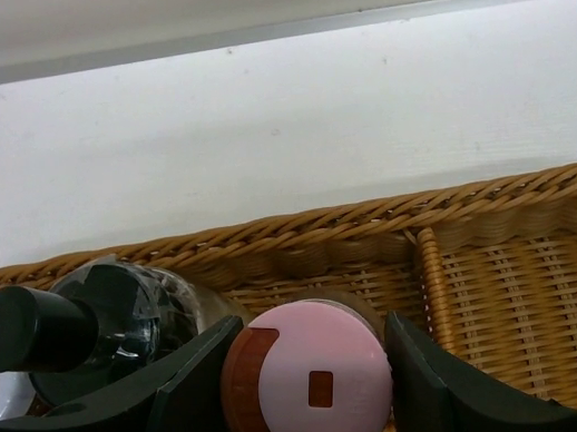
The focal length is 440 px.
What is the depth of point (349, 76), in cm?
30.7
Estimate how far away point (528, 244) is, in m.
0.248
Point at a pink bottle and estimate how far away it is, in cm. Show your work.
Location: (310, 392)
Edges: (224, 410), (388, 369)
Apparent size = √((388 - 224)² + (410 - 369)²) = 169 px
True size ≈ 4.4 cm
Depth = focal length × true size / apparent size = 440 × 4.4 / 169 = 11.5 cm
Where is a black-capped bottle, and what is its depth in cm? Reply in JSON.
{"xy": [37, 325], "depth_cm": 12.0}
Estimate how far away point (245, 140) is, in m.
0.304
